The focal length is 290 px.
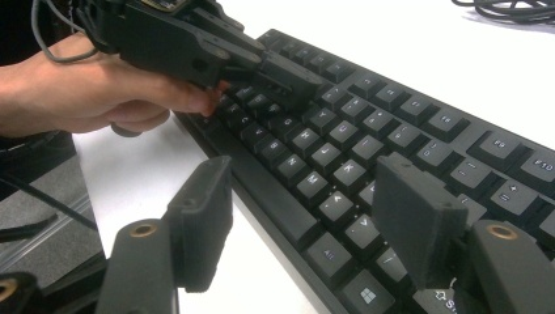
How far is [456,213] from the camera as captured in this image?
0.211 ft

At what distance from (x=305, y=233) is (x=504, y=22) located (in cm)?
23.6

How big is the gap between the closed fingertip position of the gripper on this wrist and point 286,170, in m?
0.058

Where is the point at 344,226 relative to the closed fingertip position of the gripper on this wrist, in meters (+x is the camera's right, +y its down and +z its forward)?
(0.025, 0.028, 0.028)

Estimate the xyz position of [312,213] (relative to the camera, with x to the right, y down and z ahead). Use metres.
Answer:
(0.019, 0.031, 0.154)

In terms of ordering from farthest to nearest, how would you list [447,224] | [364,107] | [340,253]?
[364,107]
[340,253]
[447,224]

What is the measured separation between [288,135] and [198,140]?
0.076 meters

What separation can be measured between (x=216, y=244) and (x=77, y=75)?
0.157 m

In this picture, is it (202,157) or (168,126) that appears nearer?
(202,157)

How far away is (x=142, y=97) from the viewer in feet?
0.575

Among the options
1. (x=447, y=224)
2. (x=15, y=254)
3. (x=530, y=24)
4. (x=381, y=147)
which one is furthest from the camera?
(x=15, y=254)

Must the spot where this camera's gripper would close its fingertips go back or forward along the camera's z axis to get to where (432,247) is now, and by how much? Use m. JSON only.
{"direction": "back", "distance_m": 0.046}

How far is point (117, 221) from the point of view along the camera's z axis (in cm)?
21.0

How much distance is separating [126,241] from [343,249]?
0.327 feet

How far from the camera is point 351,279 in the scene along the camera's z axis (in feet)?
0.414

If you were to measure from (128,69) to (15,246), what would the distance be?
144.4cm

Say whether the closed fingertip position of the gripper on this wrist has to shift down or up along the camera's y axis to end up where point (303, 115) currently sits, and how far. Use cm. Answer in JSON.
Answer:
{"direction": "up", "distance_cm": 3.4}

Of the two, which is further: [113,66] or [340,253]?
[113,66]

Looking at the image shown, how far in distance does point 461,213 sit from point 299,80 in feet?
0.446

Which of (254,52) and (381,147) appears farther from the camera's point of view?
(254,52)

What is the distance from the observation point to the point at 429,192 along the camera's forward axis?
6.9 centimetres

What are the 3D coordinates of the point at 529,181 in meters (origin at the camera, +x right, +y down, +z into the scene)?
(0.115, 0.011, 0.129)

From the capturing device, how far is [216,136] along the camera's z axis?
0.209 meters

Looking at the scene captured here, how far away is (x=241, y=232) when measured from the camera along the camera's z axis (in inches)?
6.94

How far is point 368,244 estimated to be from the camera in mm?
130

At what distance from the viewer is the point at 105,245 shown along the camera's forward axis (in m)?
0.200

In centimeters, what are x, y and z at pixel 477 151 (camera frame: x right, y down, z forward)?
(10.1, -0.3, 14.3)
